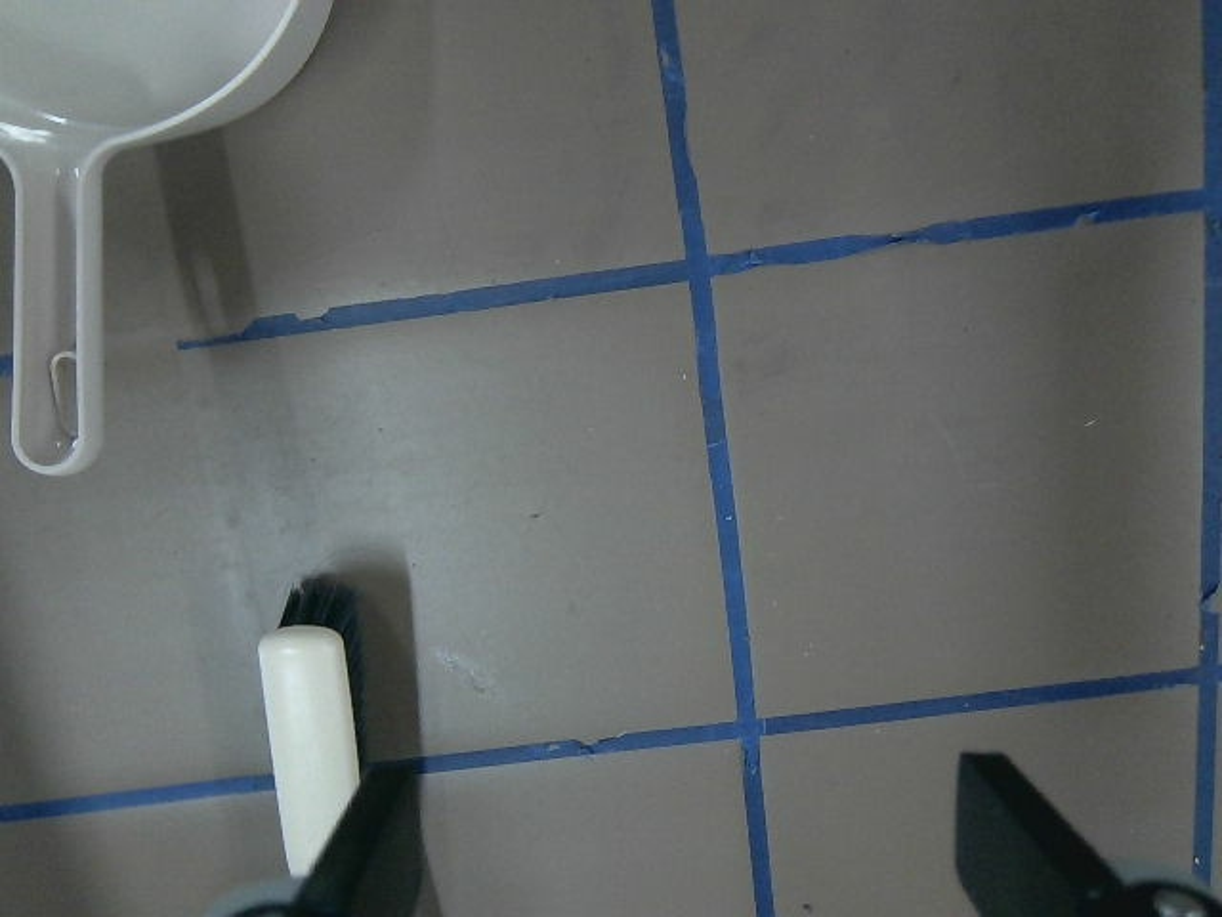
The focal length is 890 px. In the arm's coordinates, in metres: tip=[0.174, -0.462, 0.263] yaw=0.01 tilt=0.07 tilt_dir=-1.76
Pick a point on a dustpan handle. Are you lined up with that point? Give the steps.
Dustpan handle: at (58, 268)
Where the gripper would land: (649, 474)
Offset right in the image: about -0.234 m
Offset up in the image: about 0.101 m
Image right, in the arm's axes = (cos(yaw), sin(yaw)) = (cos(0.01), sin(0.01)) = (1.000, 0.010)
Image up, in the arm's axes = (-sin(yaw), cos(yaw)) = (-0.010, 1.000)
Move = offset right * image right + offset up * image up = -0.234 * (1.000, 0.010) + 0.101 * (-0.010, 1.000) = (-0.235, 0.099) m
New position = tip + move = (0.174, -0.462) + (-0.235, 0.099) = (-0.061, -0.363) m
Length of the move = sqrt((-0.235)^2 + 0.099^2) = 0.255 m
Lined up (within 0.02 m)? 0.255 >= 0.02, so no
